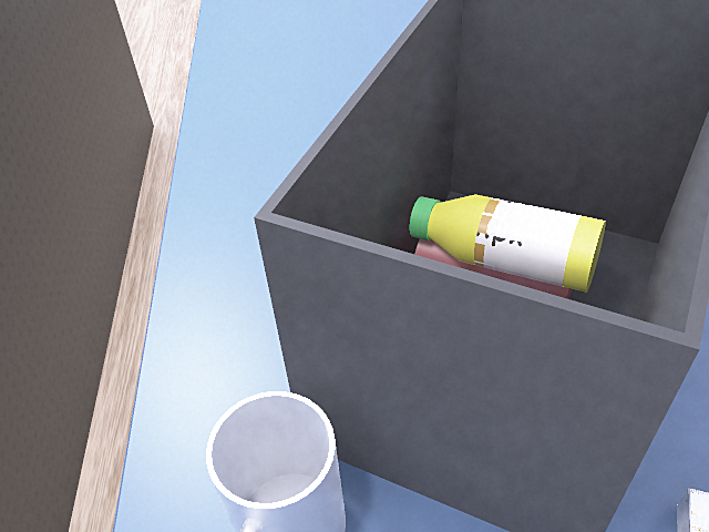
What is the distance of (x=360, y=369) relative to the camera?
1.282 ft

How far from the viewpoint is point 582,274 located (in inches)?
17.63

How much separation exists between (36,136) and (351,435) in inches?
39.67

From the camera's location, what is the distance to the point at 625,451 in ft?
1.106

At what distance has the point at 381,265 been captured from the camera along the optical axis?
32.0cm

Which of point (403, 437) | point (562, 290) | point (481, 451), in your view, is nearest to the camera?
point (481, 451)

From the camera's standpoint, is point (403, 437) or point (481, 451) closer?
point (481, 451)

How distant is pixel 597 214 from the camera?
0.616m

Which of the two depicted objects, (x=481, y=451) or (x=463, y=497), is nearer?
(x=481, y=451)

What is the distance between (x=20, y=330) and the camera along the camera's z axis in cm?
109.6

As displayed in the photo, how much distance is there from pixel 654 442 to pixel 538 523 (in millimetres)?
118

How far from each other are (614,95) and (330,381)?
1.023ft

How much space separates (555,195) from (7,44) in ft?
3.149

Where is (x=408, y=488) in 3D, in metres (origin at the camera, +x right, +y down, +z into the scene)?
(0.036, 0.149, 0.469)

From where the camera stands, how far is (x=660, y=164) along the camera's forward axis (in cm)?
55.7

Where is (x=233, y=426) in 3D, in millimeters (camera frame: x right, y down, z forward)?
(-71, 94, 408)

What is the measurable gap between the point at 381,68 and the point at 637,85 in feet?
0.709

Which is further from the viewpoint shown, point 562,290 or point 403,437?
point 562,290

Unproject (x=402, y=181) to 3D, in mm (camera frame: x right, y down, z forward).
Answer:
(36, -63, 520)

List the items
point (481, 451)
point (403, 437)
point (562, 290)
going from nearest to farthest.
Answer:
point (481, 451)
point (403, 437)
point (562, 290)

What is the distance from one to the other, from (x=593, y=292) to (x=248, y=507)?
0.346 metres

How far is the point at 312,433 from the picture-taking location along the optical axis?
425 millimetres

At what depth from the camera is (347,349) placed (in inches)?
15.05
